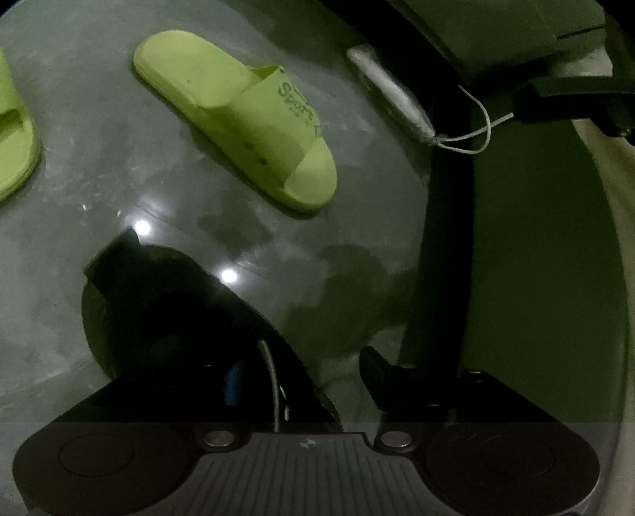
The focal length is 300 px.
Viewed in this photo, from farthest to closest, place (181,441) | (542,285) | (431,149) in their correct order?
(431,149) > (542,285) > (181,441)

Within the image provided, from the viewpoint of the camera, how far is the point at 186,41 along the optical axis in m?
0.181

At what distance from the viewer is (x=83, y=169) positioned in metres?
0.147

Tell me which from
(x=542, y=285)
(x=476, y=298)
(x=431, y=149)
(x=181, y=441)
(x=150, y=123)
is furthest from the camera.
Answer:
(x=431, y=149)

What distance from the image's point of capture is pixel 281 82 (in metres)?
0.193

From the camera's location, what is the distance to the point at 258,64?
0.242 meters

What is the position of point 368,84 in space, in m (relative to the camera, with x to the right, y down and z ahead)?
(0.077, -0.272, 0.341)

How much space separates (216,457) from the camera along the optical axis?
5.2cm

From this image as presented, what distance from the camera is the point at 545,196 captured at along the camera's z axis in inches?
9.41

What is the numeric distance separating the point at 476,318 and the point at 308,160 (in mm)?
234

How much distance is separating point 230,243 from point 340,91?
0.240 meters

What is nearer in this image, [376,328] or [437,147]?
[376,328]

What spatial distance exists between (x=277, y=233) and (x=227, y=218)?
1.71 inches

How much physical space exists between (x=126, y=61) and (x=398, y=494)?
1.023 feet

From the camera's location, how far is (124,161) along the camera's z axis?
16.6 centimetres

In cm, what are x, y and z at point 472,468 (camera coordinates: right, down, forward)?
(3.4, 4.0, 4.7)

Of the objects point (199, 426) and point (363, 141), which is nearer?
point (199, 426)

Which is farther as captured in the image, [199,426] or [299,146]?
[299,146]

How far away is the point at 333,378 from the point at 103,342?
7.18 inches

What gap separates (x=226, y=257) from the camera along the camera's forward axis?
0.206 meters

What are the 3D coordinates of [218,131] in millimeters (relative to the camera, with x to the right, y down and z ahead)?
(-71, -112, 196)

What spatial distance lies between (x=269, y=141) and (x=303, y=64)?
168 mm

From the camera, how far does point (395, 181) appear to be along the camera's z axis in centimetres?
33.0
